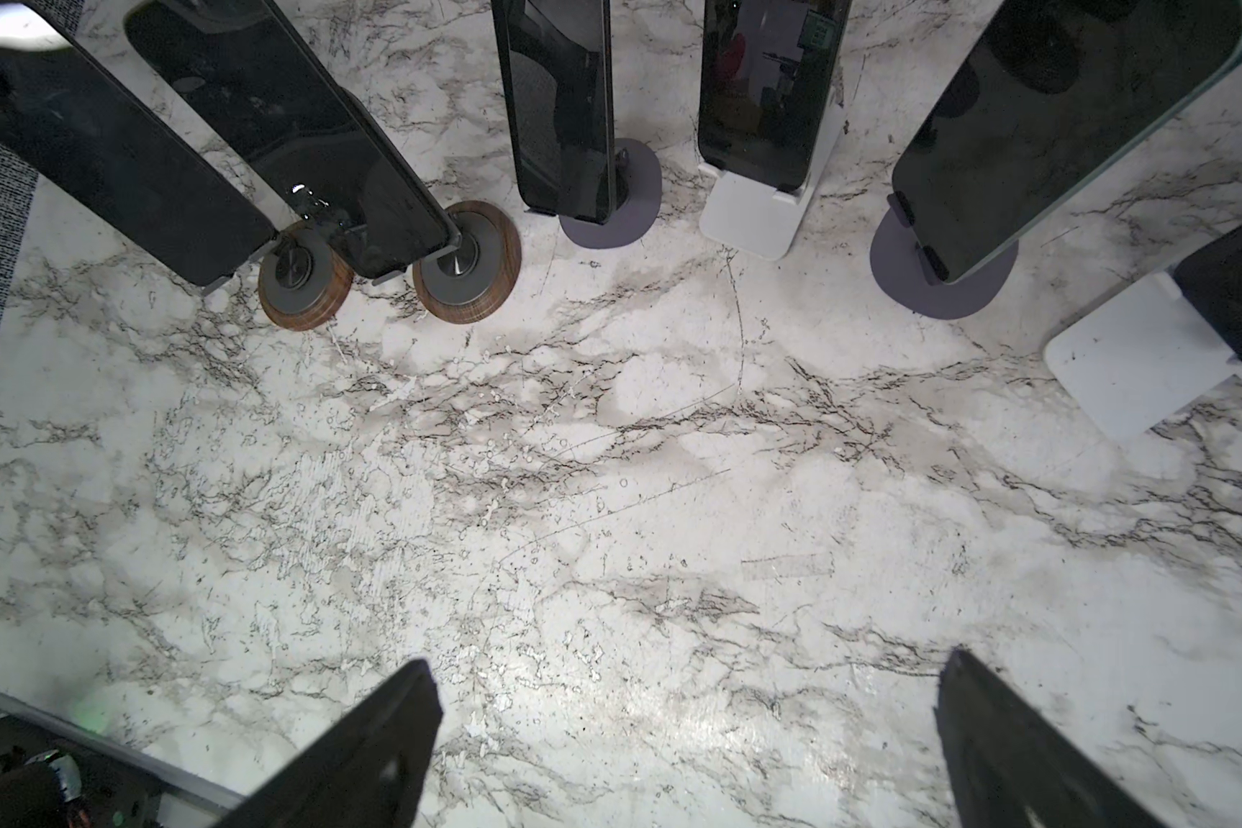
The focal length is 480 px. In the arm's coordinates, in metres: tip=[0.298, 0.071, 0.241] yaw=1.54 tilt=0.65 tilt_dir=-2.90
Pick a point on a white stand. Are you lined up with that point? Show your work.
White stand: pixel (1139, 357)
Spot straight below the gripper: (735, 552)
Offset right in the image ≈ 0.231 m
Offset up in the image ≈ 0.106 m
Image right, in the arm's axes = (cos(yaw), sin(yaw)) = (cos(1.54), sin(1.54)) = (0.031, 1.000)
Image up, in the arm's axes = (-sin(yaw), cos(yaw)) = (-1.000, 0.031)
Move = offset right × image right + offset up × image up = 0.231 × (0.031, 1.000) + 0.106 × (-1.000, 0.031) = (-0.099, 0.234) m
New position = tip + move = (0.298, 0.071) + (-0.099, 0.234) = (0.199, 0.305) m
Length of the move = √((-0.099)² + 0.234²) = 0.254 m
Lined up (within 0.02 m)? 0.254 ≥ 0.02, so no
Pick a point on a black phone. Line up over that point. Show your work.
Black phone: pixel (549, 34)
Spot straight below the gripper: (735, 552)
Offset right in the image ≈ -0.085 m
Offset up in the image ≈ 0.264 m
Image right, in the arm's axes = (cos(yaw), sin(yaw)) = (cos(1.54), sin(1.54)) = (0.031, 1.000)
Image up, in the arm's axes = (-sin(yaw), cos(yaw)) = (-1.000, 0.031)
Move = offset right × image right + offset up × image up = -0.085 × (0.031, 1.000) + 0.264 × (-1.000, 0.031) = (-0.267, -0.077) m
New position = tip + move = (0.298, 0.071) + (-0.267, -0.077) = (0.031, -0.006) m
Length of the move = √((-0.267)² + (-0.077)²) = 0.278 m
Already lined up (within 0.02 m)? 0.278 ≥ 0.02, so no
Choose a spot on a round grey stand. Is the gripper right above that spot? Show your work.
Round grey stand: pixel (630, 220)
Spot straight below the gripper: (735, 552)
Offset right in the image ≈ -0.072 m
Offset up in the image ≈ 0.224 m
Image right, in the arm's axes = (cos(yaw), sin(yaw)) = (cos(1.54), sin(1.54)) = (0.031, 1.000)
Image up, in the arm's axes = (-sin(yaw), cos(yaw)) = (-1.000, 0.031)
Move = offset right × image right + offset up × image up = -0.072 × (0.031, 1.000) + 0.224 × (-1.000, 0.031) = (-0.226, -0.065) m
New position = tip + move = (0.298, 0.071) + (-0.226, -0.065) = (0.072, 0.006) m
Length of the move = √((-0.226)² + (-0.065)²) = 0.235 m
Lined up (within 0.02 m)? 0.235 ≥ 0.02, so no
